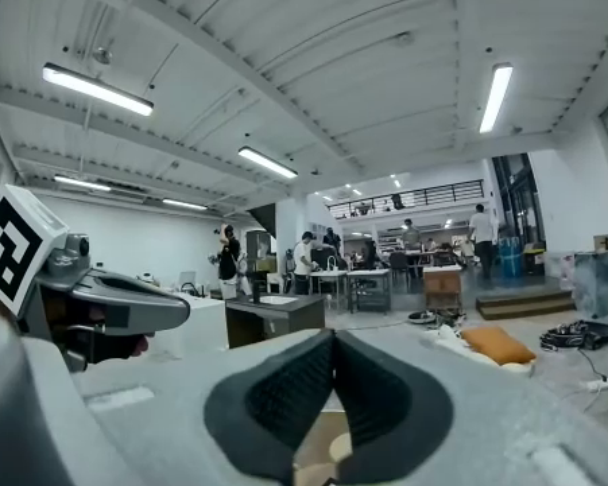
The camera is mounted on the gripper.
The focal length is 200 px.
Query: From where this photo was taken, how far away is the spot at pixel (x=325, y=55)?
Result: approximately 145.0 cm
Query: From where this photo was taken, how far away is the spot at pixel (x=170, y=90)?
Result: approximately 174.7 cm
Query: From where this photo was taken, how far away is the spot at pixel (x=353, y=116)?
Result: approximately 233.2 cm
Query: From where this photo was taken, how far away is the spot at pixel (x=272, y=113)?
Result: approximately 231.0 cm
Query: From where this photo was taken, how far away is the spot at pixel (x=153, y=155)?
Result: approximately 305.1 cm
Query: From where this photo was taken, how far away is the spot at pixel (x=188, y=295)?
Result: approximately 305.5 cm
